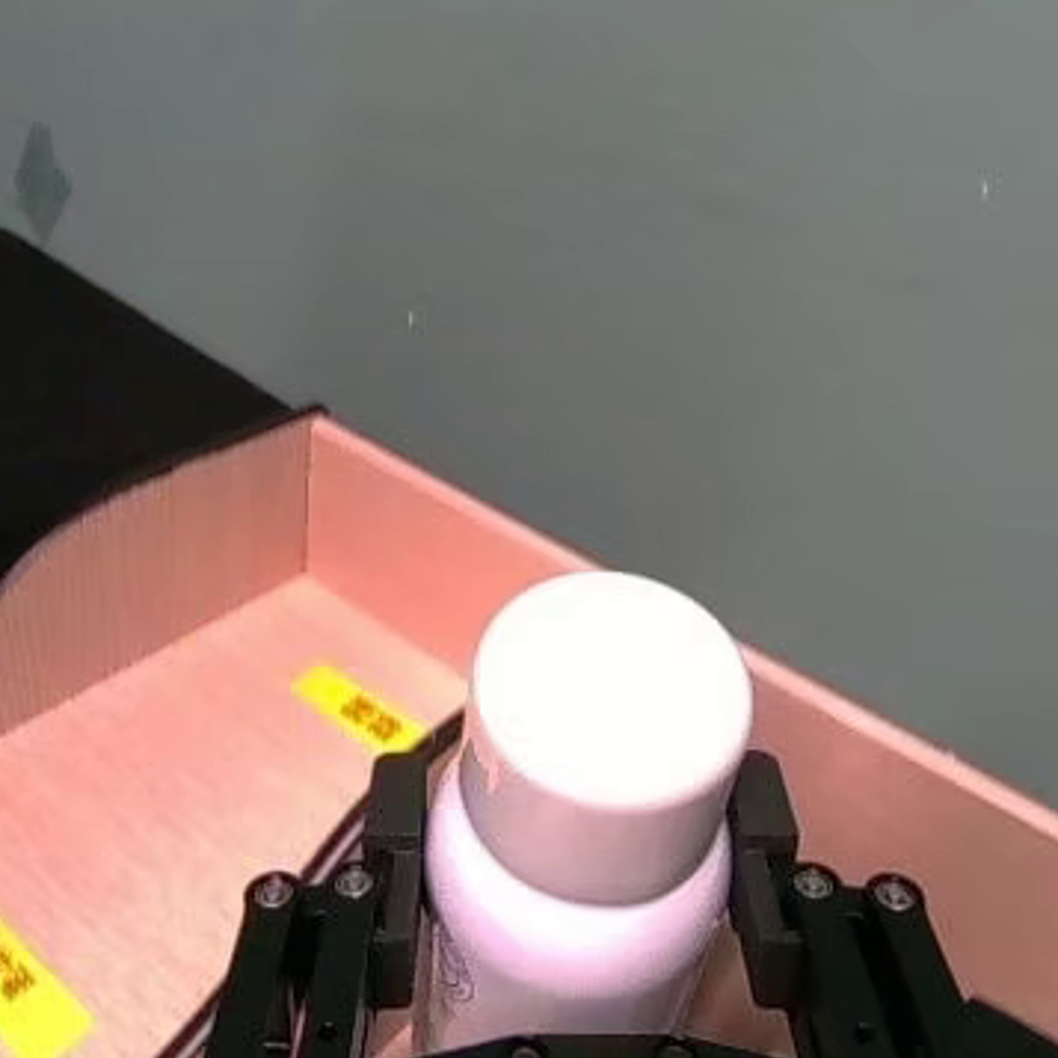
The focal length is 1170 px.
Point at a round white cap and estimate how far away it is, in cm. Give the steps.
Pixel: (609, 694)
Edge pixels: (582, 902), (628, 576)
Size in pixels = √((628 - 582)² + (902 - 576)²) = 329 px
Real size ≈ 3.9 cm
Depth = focal length · real size / size in pixels = 1170 · 3.9 / 329 = 13.9 cm
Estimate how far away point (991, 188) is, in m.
0.35
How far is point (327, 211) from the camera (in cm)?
56.3
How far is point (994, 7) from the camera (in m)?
0.34
